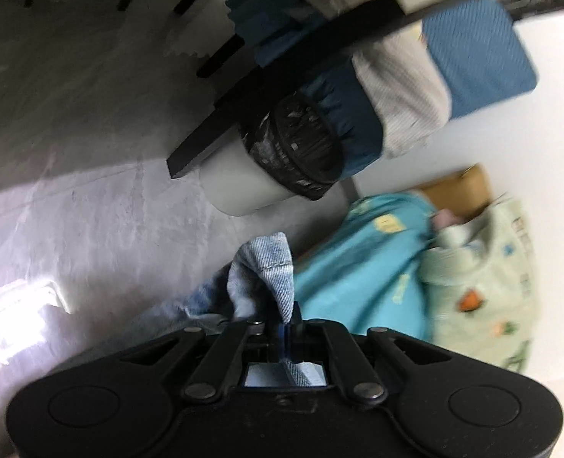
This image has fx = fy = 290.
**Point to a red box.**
I can't answer that: there isn't a red box in the photo.

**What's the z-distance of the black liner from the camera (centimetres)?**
About 49.9 centimetres

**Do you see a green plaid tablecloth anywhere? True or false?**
False

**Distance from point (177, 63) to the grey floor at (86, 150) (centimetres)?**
About 39.3 centimetres

